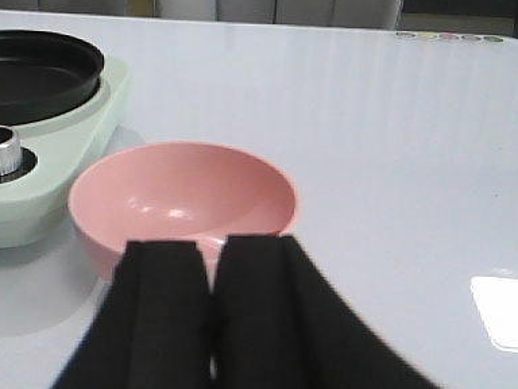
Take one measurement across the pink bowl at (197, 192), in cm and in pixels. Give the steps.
Physical size: about 12.9 cm
Opposite edges: (72, 215), (297, 200)
Apparent size = sqrt((297 - 72)^2 + (215 - 200)^2) = 225 px
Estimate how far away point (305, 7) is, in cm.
133.0
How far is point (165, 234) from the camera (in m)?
0.42
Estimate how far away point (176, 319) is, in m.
0.09
